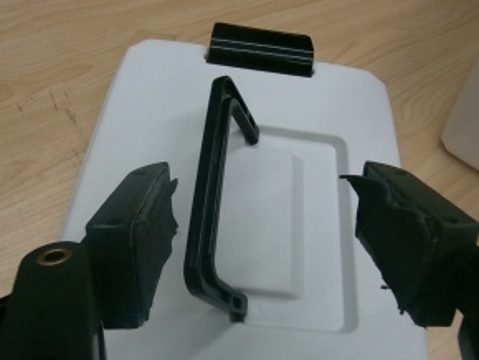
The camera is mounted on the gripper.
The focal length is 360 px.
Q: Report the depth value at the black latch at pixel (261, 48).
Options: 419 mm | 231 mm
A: 231 mm
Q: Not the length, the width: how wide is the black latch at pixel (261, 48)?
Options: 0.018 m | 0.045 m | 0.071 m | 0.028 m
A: 0.028 m
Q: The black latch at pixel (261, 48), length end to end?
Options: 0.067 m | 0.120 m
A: 0.067 m
